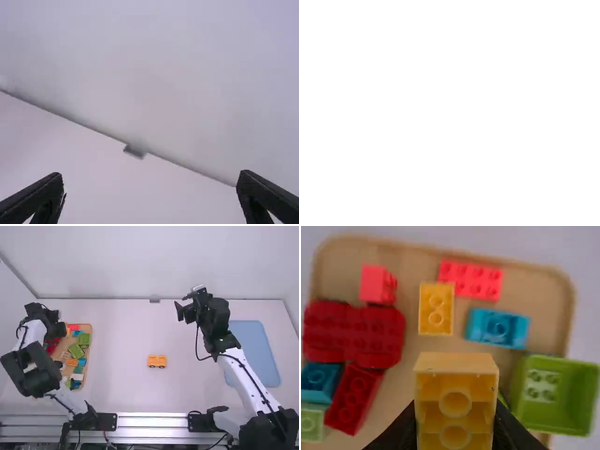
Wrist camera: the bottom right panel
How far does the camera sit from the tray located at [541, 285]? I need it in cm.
About 19.3 centimeters.

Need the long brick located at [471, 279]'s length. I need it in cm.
I make the long brick located at [471, 279] about 6.5 centimeters.

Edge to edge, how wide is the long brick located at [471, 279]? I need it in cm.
That'd be about 3.5 centimeters.

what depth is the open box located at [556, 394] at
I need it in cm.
It's 17.5 centimeters away.

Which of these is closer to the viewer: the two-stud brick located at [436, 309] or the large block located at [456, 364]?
The large block, I think.

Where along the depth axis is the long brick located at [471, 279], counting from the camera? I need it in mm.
184 millimeters, roughly.

